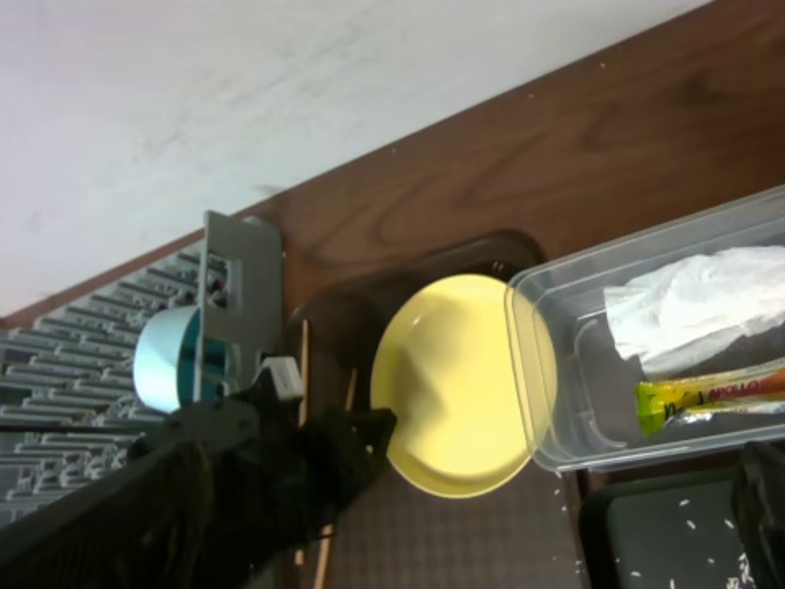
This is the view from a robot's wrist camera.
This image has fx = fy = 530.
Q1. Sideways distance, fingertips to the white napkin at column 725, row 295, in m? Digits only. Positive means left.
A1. -0.177

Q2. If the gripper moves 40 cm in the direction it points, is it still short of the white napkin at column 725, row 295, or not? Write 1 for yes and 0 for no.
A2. 0

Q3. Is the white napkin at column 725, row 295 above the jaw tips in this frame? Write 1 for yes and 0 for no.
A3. 1

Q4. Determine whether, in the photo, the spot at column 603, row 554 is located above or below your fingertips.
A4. below

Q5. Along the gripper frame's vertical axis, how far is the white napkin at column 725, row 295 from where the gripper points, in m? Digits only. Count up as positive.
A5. -0.081

